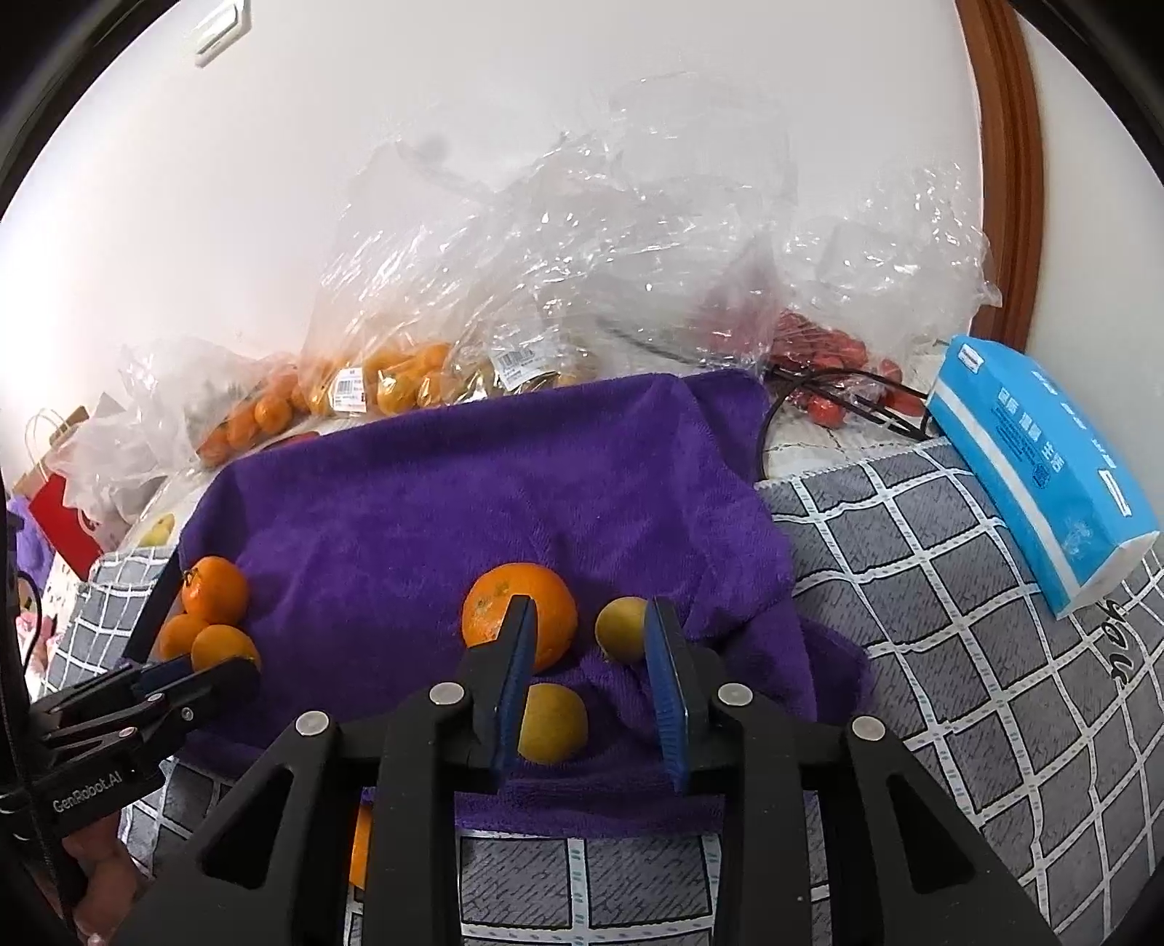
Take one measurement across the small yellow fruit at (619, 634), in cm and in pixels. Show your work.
Real span: about 2.2 cm
Endpoints: (618, 662), (621, 597)
Apparent span = sqrt((621 - 618)^2 + (662 - 597)^2) = 65 px
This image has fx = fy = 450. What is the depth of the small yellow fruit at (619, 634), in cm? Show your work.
Distance from the camera = focal length * real span / apparent span = 450 * 2.2 / 65 = 15.2 cm
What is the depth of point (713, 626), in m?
0.145
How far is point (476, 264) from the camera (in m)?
0.301
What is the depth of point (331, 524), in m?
0.238
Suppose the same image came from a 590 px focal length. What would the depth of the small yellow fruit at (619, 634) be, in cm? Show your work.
Distance from the camera = focal length * real span / apparent span = 590 * 2.2 / 65 = 20.0 cm
